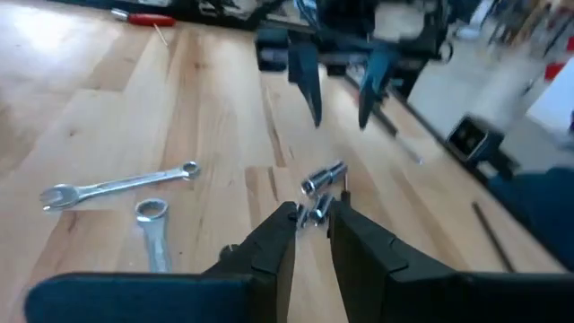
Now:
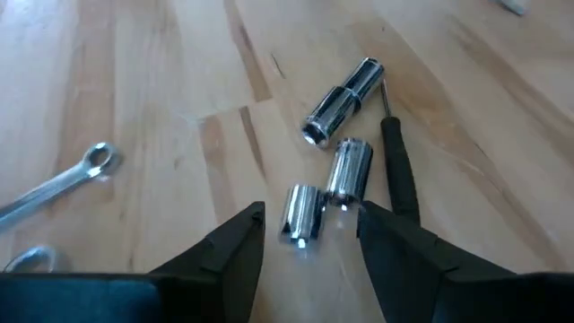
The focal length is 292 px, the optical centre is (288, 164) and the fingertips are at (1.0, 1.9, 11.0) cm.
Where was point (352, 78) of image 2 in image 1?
[331, 167]
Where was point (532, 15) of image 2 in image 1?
[426, 166]
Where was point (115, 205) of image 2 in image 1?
[193, 193]
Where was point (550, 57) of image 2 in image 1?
[430, 187]
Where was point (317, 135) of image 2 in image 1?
[308, 189]
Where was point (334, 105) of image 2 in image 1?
[320, 176]
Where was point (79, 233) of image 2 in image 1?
[173, 201]
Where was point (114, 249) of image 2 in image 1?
[192, 213]
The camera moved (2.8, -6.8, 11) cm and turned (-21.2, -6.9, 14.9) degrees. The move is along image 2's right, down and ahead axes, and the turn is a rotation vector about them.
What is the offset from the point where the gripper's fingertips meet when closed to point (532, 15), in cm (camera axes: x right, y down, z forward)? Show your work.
Same point in image 1: (426, 166)
Lens distortion: small
With the camera's turn undone = (426, 166) rotated by (21.2, 6.9, -14.9) degrees = (468, 1)
Disparity in x = 468 - 532 = -64 px
Pixels from centre = 468 - 288 = 180 px
Depth = (focal length * move right - pixels from centre * move ahead) / disparity = (292 * 2.8 - 180 * 11) / (-64) = (817.6 - 1980) / (-64) = -1162.4 / (-64) = 18.2 cm
Right of the camera ~ 15.4 cm
Down from the camera ~ -9.4 cm
From the fingertips = (right, down, depth) - fingertips = (15.4, -9.4, 18.2) - (1.0, 1.9, 11.0) = (14.4, -11.3, 7.2) cm
Between the fingers? no
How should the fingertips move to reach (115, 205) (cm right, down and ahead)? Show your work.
Same point in image 1: (193, 193)
Lens distortion: small
With the camera's turn undone = (193, 193) rotated by (21.2, 6.9, -14.9) degrees = (226, 104)
Disparity in x = 226 - 115 = 111 px
Pixels from centre = 226 - 288 = -62 px
Depth = (focal length * move right - pixels from centre * move ahead) / disparity = (292 * 2.8 - (-62) * 11) / 111 = (817.6 - (-682)) / 111 = 1499.6 / 111 = 13.5 cm
Right of the camera = (x - centre x) * depth / focal length = (115 - 288) * 13.5 / 292 = -8.0 cm
Down from the camera = (y - centre y) * depth / focal length = (205 - 164) * 13.5 / 292 = 1.9 cm
From the fingertips = (right, down, depth) - fingertips = (-8.0, 1.9, 13.5) - (1.0, 1.9, 11.0) = (-9.0, 0.0, 2.5) cm
Between the fingers? no
